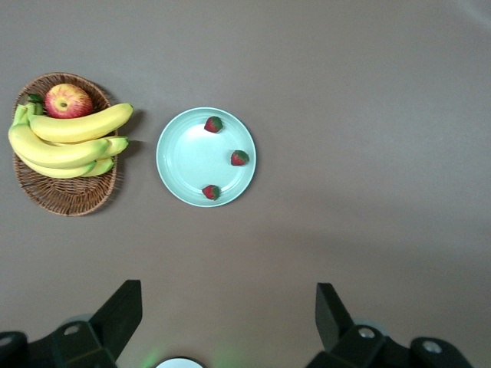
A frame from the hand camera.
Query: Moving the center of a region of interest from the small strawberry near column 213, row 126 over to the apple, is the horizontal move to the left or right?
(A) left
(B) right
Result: A
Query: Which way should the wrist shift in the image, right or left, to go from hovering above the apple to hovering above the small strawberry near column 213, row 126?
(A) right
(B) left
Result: A
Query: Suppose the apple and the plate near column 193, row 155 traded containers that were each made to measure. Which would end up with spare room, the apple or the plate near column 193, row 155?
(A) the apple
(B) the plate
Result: A
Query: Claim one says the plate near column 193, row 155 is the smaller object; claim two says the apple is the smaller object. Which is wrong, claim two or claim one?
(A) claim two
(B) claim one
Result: B
